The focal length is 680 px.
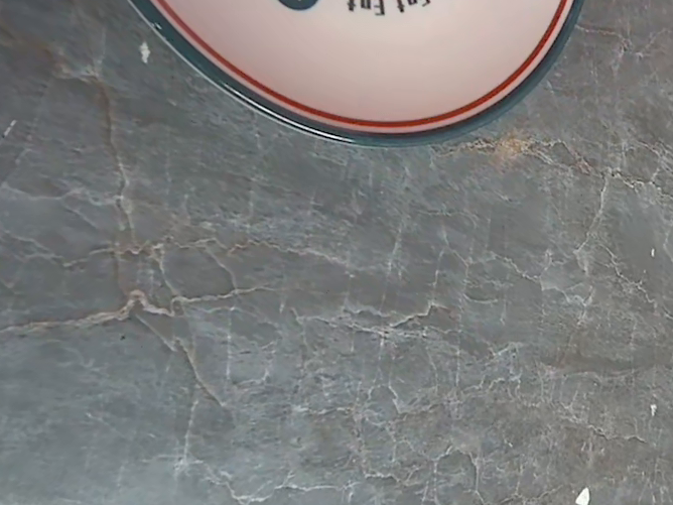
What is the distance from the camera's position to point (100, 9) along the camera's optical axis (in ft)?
0.76

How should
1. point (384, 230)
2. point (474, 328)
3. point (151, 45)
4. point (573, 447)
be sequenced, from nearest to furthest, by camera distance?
point (151, 45)
point (384, 230)
point (474, 328)
point (573, 447)

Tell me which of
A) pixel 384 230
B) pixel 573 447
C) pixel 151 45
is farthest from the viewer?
pixel 573 447

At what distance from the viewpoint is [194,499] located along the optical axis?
0.26 metres

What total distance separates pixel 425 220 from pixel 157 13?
120mm

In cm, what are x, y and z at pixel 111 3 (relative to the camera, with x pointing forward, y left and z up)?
(23.3, 6.5, 7.2)

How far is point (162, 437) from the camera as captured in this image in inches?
9.97

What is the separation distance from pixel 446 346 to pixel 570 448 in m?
0.09

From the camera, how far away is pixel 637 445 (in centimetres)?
34.2

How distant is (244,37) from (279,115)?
1.07 inches

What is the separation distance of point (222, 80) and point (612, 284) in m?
0.21

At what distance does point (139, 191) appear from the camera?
0.794ft

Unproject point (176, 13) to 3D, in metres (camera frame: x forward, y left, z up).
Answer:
(0.219, 0.044, 0.067)

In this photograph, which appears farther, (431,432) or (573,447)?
(573,447)

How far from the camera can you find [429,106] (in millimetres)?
255

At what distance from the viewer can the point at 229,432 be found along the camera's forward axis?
261 millimetres

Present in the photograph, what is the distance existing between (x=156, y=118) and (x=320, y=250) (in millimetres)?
68

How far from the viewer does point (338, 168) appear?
0.26m

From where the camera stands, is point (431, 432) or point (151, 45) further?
point (431, 432)

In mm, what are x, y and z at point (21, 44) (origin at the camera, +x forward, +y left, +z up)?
(227, 85, 57)

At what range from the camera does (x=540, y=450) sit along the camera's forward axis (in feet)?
1.03

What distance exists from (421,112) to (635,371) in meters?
0.18
